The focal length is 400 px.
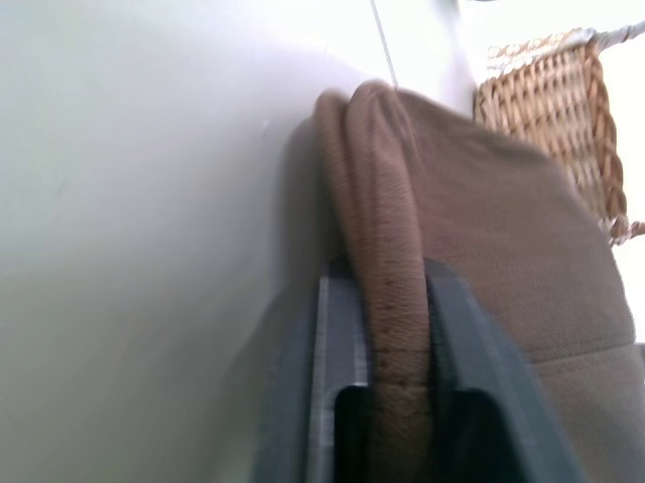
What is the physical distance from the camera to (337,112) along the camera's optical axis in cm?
10.1

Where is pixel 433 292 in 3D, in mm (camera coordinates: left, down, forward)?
(-20, 9, 69)

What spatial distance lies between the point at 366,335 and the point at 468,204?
8.1 centimetres

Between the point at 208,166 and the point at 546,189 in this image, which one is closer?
the point at 208,166

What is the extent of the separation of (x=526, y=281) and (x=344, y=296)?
0.07 metres

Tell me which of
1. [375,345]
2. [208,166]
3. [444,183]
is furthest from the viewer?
[444,183]

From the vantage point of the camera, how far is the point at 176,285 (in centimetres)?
7.6

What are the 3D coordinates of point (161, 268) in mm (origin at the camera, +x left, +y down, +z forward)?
(29, 5, 75)

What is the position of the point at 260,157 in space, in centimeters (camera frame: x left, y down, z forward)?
(1.4, -2.1, 10.1)

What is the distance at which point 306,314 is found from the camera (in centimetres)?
6.9

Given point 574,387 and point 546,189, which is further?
point 546,189

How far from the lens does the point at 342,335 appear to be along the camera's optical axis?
6.3 centimetres

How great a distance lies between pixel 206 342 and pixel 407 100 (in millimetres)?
107

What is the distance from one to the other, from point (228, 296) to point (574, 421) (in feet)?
0.29

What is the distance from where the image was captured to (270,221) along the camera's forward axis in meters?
0.10

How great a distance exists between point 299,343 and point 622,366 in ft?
0.31

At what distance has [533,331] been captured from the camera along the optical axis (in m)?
0.10

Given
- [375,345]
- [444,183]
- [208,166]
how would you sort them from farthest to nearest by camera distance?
[444,183] > [208,166] > [375,345]

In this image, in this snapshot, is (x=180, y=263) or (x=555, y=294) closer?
(x=180, y=263)

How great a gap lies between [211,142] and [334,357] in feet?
0.19

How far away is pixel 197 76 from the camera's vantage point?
3.59 inches

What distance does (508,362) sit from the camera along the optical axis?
58 millimetres

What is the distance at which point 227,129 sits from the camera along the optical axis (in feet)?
0.31
